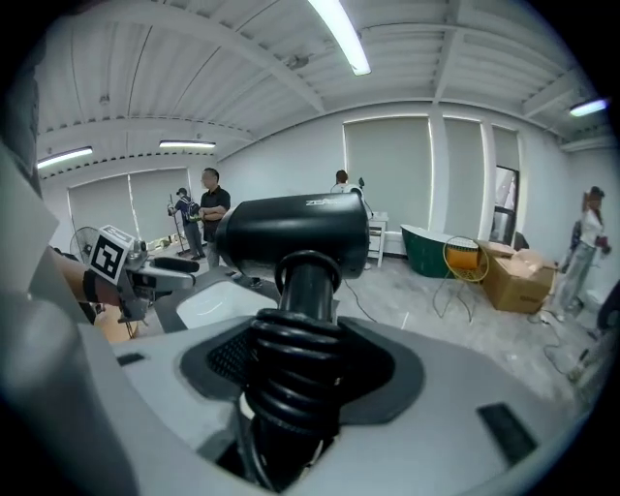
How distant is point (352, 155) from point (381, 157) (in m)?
0.535

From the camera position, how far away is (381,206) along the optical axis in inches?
96.89

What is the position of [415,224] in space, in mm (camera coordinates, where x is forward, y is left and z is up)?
(2250, -2065, 427)

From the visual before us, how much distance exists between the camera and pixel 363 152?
2269 mm

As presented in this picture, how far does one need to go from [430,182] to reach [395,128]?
1.116 meters

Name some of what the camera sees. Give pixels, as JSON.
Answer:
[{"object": "wound-up cord", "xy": [283, 372]}]

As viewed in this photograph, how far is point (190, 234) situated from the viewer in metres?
2.936

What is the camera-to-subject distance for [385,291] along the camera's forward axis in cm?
164.3

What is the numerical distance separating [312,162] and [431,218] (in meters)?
2.507

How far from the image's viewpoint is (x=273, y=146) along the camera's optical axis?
9.836 ft

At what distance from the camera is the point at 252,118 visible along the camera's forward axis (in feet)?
7.465

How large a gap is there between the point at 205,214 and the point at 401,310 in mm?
2525

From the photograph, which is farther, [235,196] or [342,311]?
[235,196]

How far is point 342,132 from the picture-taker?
2.253m

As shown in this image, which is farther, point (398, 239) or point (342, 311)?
point (398, 239)

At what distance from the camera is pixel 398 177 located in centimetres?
214.0

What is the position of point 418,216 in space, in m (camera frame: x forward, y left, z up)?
(2.182, -2.085, 0.560)

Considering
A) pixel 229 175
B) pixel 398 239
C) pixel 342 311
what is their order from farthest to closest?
pixel 229 175
pixel 398 239
pixel 342 311
